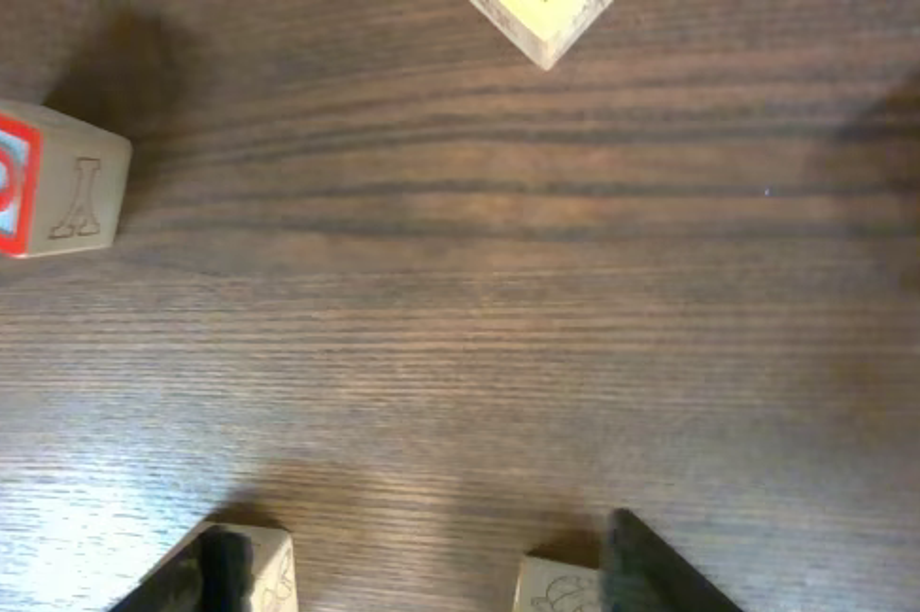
If some code reports x(the block located at 27,169) > x(the cube located at 560,607) for this photo, which way across the image, right or left, does its x-axis run?
Left.
If I exchange the positions of the cube located at 560,607 and the block located at 27,169, which way does the block located at 27,169 travel in this photo, left or right?
Right.
Using top-left origin pixel coordinates, which of the block located at 27,169 or the cube located at 560,607 has the maximum vertical coordinate?
The cube.
If this image loads line by line from the bottom up, which of the cube located at 560,607 or the block located at 27,169 appears on screen first?
The cube.
